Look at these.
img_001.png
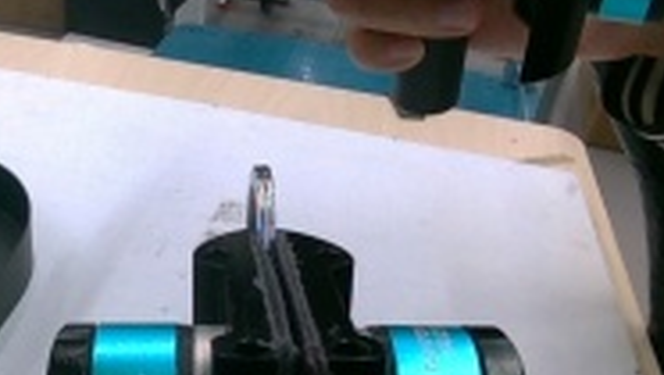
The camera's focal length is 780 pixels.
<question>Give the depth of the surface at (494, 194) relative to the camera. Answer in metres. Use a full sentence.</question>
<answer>Seen from the camera, the surface at (494, 194) lies at a depth of 0.518m.</answer>
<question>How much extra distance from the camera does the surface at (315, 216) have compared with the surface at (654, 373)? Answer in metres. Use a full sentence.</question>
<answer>Compared with the surface at (654, 373), the surface at (315, 216) is farther from the lens by 0.066m.</answer>
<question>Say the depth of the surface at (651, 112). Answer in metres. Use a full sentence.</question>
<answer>Looking through the camera, the surface at (651, 112) is about 0.323m away.</answer>
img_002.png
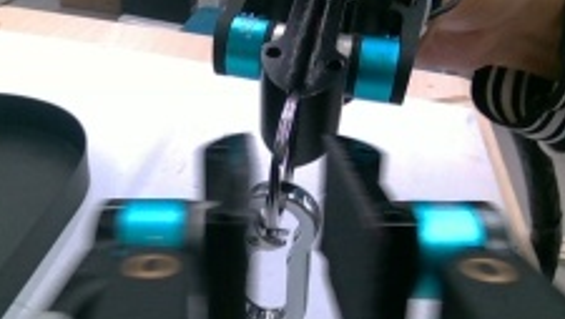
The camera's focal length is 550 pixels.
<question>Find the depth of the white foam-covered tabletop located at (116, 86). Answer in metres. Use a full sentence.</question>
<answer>In camera coordinates, the white foam-covered tabletop located at (116, 86) has a depth of 0.489m.</answer>
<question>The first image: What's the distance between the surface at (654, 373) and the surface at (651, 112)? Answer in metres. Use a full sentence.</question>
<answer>The distance from the surface at (654, 373) to the surface at (651, 112) is 0.138m.</answer>
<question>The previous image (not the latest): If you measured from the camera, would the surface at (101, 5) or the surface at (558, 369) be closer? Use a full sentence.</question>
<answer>Looking at the surface at (101, 5) and the surface at (558, 369), what sits nearer the lens is the surface at (558, 369).</answer>
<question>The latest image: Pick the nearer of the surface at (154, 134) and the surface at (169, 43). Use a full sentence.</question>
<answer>Between the surface at (154, 134) and the surface at (169, 43), the lens is nearest to the surface at (154, 134).</answer>
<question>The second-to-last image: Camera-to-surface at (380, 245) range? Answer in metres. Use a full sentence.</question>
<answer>Measured from the camera, the surface at (380, 245) is 0.442m away.</answer>
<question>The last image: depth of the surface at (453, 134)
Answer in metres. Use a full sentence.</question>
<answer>The estimated depth of the surface at (453, 134) from the camera is 0.500m.</answer>
